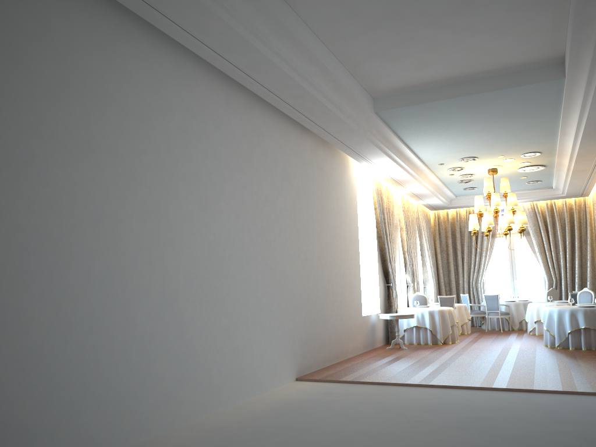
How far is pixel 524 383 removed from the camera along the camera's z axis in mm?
7047

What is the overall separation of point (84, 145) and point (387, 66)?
466cm

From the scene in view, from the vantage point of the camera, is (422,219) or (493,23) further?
(422,219)

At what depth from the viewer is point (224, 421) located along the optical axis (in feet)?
18.4

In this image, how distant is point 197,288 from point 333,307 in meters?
4.30

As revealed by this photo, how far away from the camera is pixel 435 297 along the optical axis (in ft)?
55.6

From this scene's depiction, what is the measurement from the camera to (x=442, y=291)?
18.0 m

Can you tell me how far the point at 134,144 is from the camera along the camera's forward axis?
5158mm

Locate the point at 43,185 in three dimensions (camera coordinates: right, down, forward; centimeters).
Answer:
(-205, -30, 416)

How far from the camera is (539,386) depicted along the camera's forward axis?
22.4ft

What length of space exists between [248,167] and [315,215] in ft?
7.77

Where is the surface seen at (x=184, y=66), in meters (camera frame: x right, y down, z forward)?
(-1.33, -1.84, 6.04)

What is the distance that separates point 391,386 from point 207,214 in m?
3.60

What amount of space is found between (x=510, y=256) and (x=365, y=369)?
10.9 meters

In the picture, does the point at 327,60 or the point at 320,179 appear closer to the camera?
the point at 327,60

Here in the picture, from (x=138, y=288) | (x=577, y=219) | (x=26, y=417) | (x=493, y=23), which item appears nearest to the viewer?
(x=26, y=417)

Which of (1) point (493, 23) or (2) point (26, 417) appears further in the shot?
(1) point (493, 23)

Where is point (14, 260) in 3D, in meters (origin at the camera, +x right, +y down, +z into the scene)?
(-2.13, 0.28, 3.88)

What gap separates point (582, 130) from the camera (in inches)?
370

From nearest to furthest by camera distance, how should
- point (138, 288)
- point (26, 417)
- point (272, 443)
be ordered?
point (26, 417)
point (272, 443)
point (138, 288)

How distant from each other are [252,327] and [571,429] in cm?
385

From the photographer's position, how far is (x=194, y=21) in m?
5.19

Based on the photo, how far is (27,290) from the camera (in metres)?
3.95
